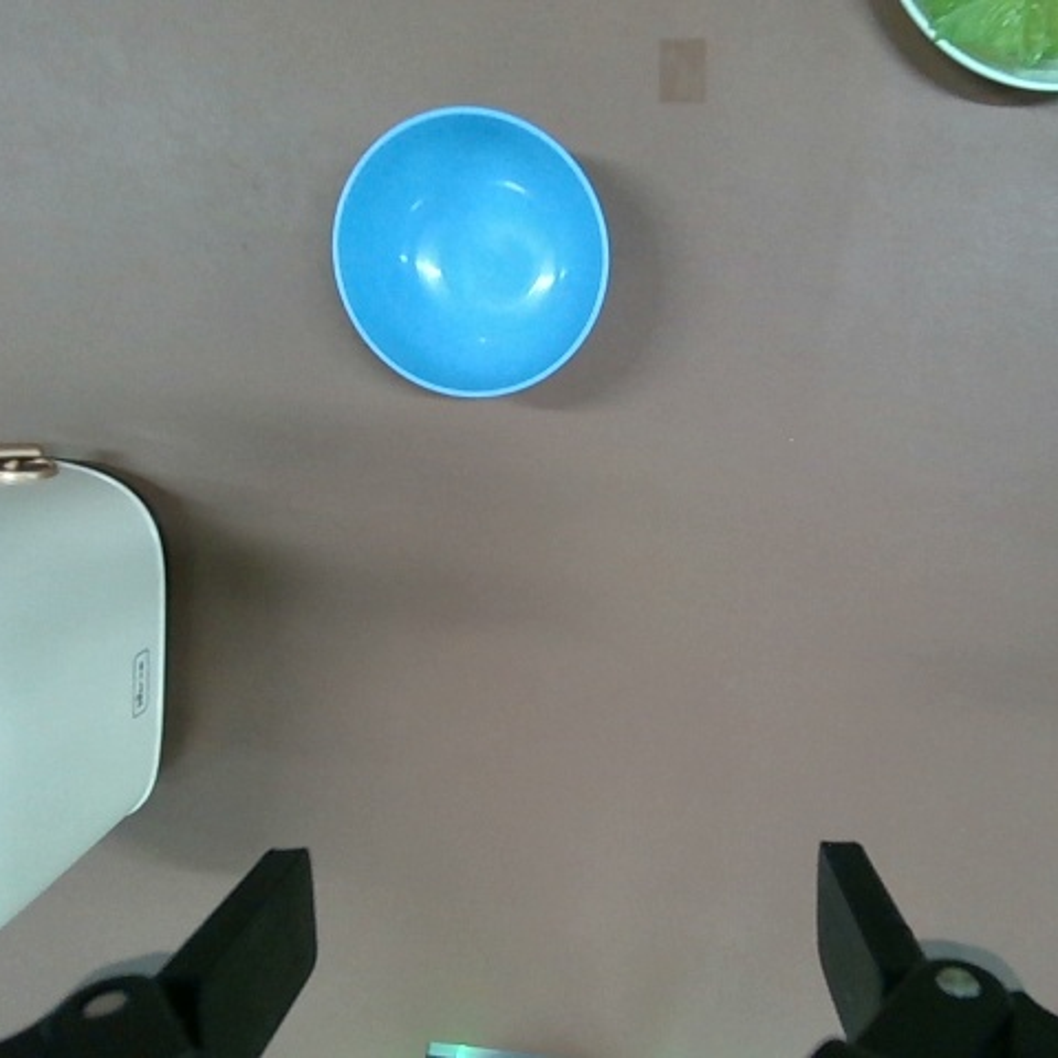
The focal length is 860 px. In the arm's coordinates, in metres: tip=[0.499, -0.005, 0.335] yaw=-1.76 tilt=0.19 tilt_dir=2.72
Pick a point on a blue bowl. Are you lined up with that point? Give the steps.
Blue bowl: at (468, 225)
Spot straight below the gripper: (631, 482)
Gap right in the image ~ -0.083 m
Gap up in the image ~ 0.142 m
Image right, in the arm's axes = (cos(yaw), sin(yaw)) = (cos(-1.76), sin(-1.76)) = (-0.188, -0.982)
Image up, in the arm's axes = (-sin(yaw), cos(yaw)) = (0.982, -0.188)
Move = gap right * image right + gap up * image up = -0.083 * (-0.188, -0.982) + 0.142 * (0.982, -0.188) = (0.155, 0.055) m
New position = tip + move = (0.499, -0.005) + (0.155, 0.055) = (0.654, 0.050) m
Length of the move = sqrt(0.155**2 + 0.055**2) = 0.164 m
Lined up (within 0.02 m)? 0.164 >= 0.02, so no
